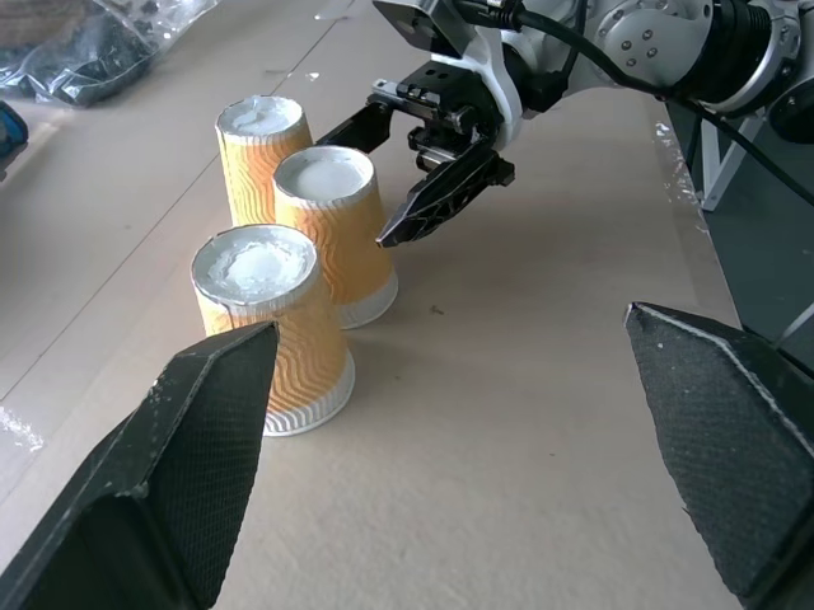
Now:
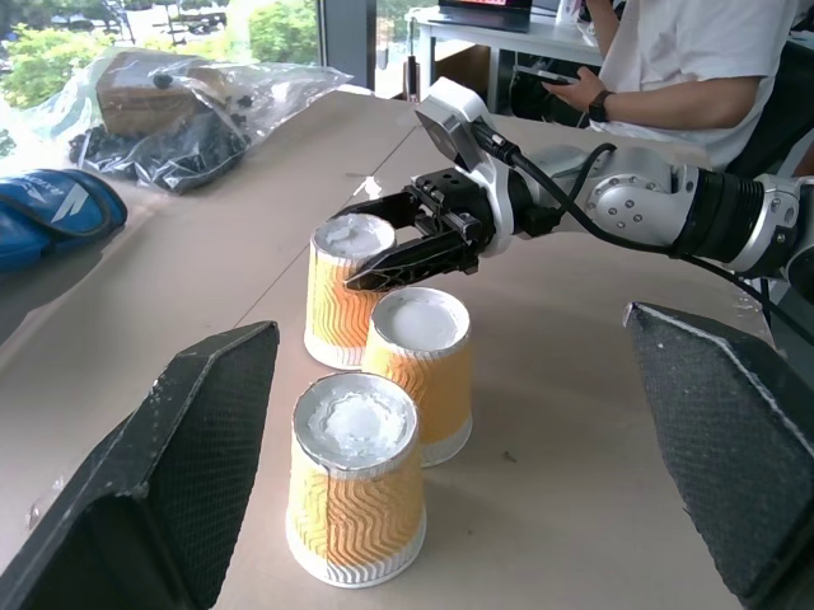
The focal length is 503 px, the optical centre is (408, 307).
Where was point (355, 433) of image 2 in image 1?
[256, 276]
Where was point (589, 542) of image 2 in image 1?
[511, 372]
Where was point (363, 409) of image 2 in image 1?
[264, 256]
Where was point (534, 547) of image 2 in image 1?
[459, 382]
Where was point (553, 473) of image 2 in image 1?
[478, 319]
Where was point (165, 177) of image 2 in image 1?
[64, 87]
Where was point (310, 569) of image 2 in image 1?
hidden
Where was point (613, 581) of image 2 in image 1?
[533, 401]
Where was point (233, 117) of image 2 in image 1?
[136, 24]
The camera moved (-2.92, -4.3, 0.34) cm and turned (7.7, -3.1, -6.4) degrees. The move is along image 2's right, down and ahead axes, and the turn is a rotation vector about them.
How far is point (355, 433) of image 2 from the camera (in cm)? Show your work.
Match in image 1: (256, 276)
Lens distortion: small
Corrected for the turn = (256, 276) rotated by (-7.7, 3.1, 6.4) degrees = (286, 329)
Parallax in y = 329 − 433 = -104 px
Pixels from centre = 329 − 307 = 22 px
Depth = (focal length × move down − pixels from centre × move ahead) / parallax = (503 × (-4.3) − 22 × 0.34) / (-104) = (-2162.9 − 7.48) / (-104) = -2170.38 / (-104) = 20.9 cm
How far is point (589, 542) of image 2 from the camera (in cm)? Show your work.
Match in image 1: (511, 372)
Lens distortion: small
Corrected for the turn = (511, 372) rotated by (-7.7, 3.1, 6.4) degrees = (531, 457)
Parallax in y = 457 − 542 = -85 px
Pixels from centre = 457 − 307 = 150 px
Depth = (focal length × move down − pixels from centre × move ahead) / parallax = (503 × (-4.3) − 150 × 0.34) / (-85) = (-2162.9 − 51) / (-85) = -2213.9 / (-85) = 26.0 cm
